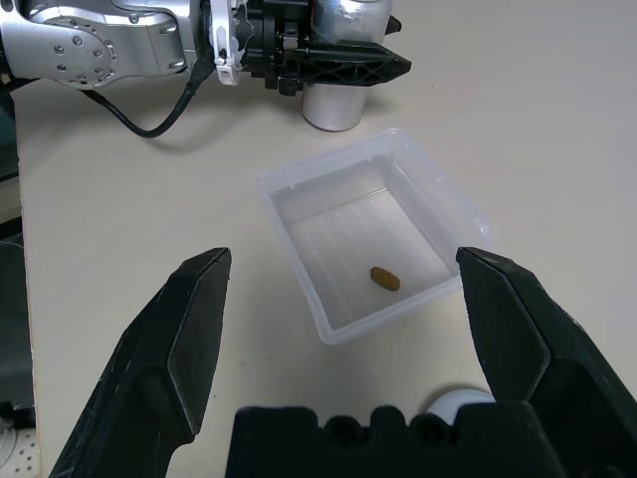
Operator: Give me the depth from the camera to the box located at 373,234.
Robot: 25.2 centimetres
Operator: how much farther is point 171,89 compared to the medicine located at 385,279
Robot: 13.6 centimetres
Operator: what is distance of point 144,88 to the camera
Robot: 36.5 centimetres
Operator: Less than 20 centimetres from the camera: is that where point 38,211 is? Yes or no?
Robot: no
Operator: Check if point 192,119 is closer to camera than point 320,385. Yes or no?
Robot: no
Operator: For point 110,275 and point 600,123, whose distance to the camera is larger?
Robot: point 600,123
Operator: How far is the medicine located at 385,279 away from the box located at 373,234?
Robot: 3.8 centimetres
